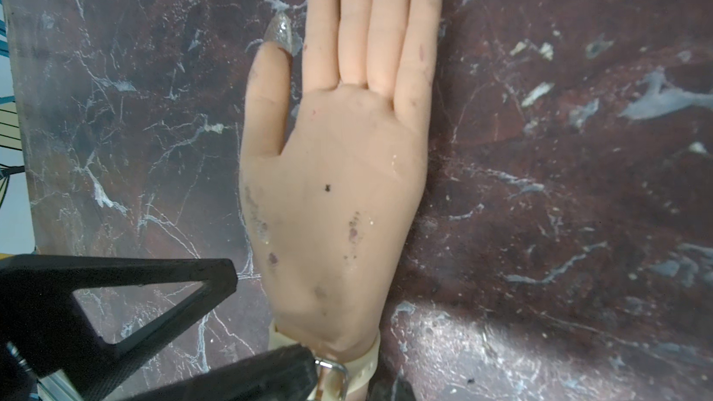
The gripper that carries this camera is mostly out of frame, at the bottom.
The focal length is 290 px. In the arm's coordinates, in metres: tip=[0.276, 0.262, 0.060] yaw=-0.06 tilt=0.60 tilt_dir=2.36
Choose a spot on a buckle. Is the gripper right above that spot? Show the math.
Buckle: pixel (335, 367)
Spot straight below the gripper: (440, 336)
Gap right in the picture ≈ -0.029 m
Gap up in the picture ≈ -0.002 m
Picture right, in the arm's axes = (cos(yaw), sin(yaw)) = (cos(-0.06), sin(-0.06)) = (0.998, -0.060)
Picture up, in the arm's axes = (-sin(yaw), cos(yaw)) = (0.060, 0.998)
Move = gap right · picture right + gap up · picture up = -0.029 · (0.998, -0.060) + (-0.002) · (0.060, 0.998) = (-0.029, 0.000) m
Goal = tip + move = (0.276, 0.262) + (-0.029, 0.000) = (0.247, 0.262) m
Distance to move = √((-0.029)² + 0.000²) = 0.029 m
Lined up (within 0.02 m)? 0.029 ≥ 0.02, so no
